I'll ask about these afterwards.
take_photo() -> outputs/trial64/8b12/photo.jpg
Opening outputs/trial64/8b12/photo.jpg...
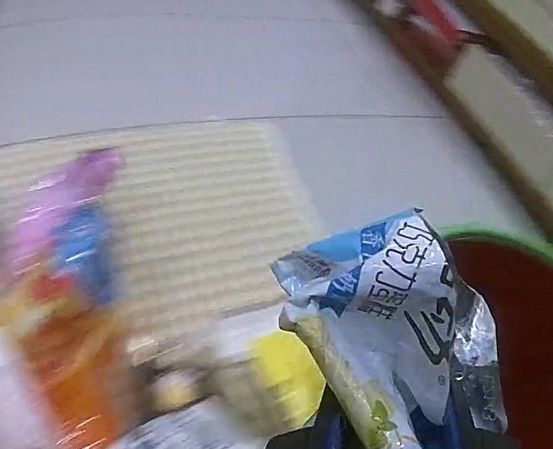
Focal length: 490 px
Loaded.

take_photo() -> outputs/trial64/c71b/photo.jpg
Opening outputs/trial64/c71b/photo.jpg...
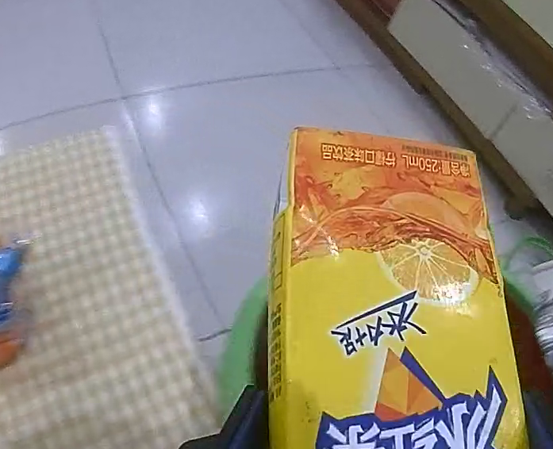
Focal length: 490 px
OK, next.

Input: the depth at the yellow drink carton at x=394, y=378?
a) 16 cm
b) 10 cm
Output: b)
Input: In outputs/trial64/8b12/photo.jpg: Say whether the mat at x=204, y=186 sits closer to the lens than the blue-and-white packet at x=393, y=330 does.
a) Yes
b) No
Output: b)
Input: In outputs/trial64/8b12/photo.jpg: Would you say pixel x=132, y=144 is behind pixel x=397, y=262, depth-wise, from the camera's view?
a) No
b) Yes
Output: b)
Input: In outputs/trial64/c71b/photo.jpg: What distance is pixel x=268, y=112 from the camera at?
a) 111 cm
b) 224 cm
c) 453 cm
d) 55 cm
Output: a)
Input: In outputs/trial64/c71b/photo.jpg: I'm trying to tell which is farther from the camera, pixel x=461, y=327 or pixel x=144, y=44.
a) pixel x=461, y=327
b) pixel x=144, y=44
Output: b)
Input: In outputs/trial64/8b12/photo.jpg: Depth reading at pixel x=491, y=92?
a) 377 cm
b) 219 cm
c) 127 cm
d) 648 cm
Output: c)
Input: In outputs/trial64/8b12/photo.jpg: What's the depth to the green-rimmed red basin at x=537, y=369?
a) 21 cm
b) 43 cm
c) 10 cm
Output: b)
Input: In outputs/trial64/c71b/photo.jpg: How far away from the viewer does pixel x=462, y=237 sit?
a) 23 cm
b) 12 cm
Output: b)
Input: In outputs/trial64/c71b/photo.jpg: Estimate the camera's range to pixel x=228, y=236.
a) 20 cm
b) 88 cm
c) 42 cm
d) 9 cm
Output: b)
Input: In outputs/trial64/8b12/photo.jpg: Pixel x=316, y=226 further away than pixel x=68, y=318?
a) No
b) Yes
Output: b)
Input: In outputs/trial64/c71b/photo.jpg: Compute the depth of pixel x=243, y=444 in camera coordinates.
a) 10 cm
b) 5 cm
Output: a)
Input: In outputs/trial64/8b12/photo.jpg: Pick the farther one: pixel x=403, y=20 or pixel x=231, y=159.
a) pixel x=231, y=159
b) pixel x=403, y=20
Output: b)
